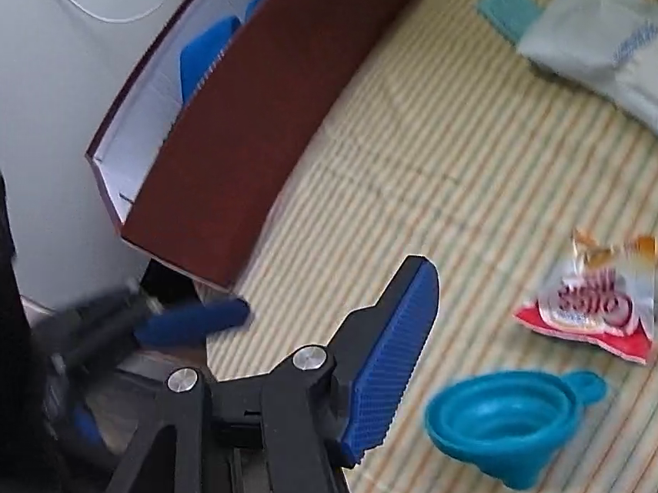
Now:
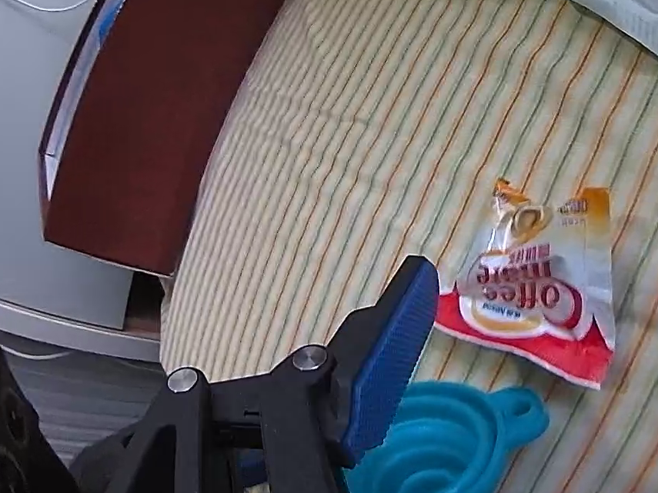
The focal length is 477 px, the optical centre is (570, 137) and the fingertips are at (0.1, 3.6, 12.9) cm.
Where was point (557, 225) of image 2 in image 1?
[623, 257]
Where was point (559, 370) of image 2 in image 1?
[618, 351]
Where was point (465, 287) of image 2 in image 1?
[546, 300]
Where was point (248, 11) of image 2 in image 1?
[326, 72]
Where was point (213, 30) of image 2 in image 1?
[300, 83]
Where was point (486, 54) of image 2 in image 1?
[558, 142]
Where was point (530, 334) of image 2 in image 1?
[594, 331]
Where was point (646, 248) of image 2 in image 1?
out of view
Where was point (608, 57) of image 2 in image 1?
[647, 151]
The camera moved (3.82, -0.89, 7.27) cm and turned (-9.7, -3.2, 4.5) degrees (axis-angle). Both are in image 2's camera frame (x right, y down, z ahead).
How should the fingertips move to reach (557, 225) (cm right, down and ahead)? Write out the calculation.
In image 1: (623, 257)
Lens distortion: small
With the camera's turn undone = (623, 257) rotated by (9.7, 3.2, -4.5) degrees = (654, 169)
Shift in x = 654 - 557 = 97 px
Pixels from centre = 654 - 570 = 84 px
Depth = (focal length · move right - pixels from centre · move ahead) / shift = (477 · 3.82 - 84 · 7.27) / 97 = (1822.14 - 610.68) / 97 = 1211.46 / 97 = 12.5 cm
Right of the camera = (x - centre x) · depth / focal length = (557 - 570) · 12.5 / 477 = -0.3 cm
Down from the camera = (y - centre y) · depth / focal length = (225 - 137) · 12.5 / 477 = 2.3 cm
Offset = (right, down, depth) - fingertips = (-0.3, 2.3, 12.5) - (0.1, 3.6, 12.9) = (-0.4, -1.3, -0.4) cm
Between the fingers? maybe
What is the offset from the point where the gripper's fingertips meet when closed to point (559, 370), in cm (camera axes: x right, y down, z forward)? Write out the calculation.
In image 1: (618, 351)
Lens distortion: large, but it has little effect on this depth
With the camera's turn undone = (618, 351) rotated by (9.7, 3.2, -4.5) degrees = (654, 256)
Shift in y = 256 - 370 = -114 px
Pixels from centre = 256 - 137 = 119 px
Depth = (focal length · move down - pixels from centre · move ahead) / shift = (477 · (-0.89) - 119 · 7.27) / (-114) = (-424.53 - 865.13) / (-114) = -1289.66 / (-114) = 11.3 cm
Right of the camera ≈ -0.3 cm
Down from the camera ≈ 6.0 cm
Offset = (right, down, depth) - fingertips = (-0.3, 6.0, 11.3) - (0.1, 3.6, 12.9) = (-0.4, 2.4, -1.6) cm
Between the fingers? no
